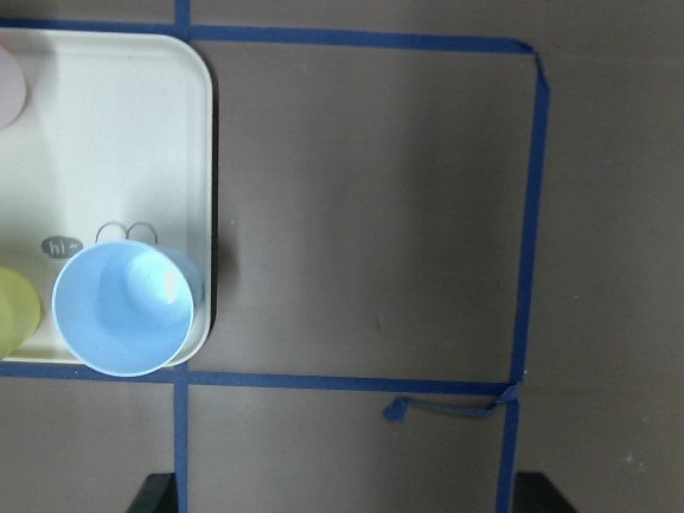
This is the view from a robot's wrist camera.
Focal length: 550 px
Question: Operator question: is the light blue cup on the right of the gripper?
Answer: no

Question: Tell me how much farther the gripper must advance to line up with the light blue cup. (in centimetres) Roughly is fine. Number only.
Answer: 21

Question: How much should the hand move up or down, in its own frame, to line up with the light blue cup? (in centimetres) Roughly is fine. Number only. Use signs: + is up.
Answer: +3

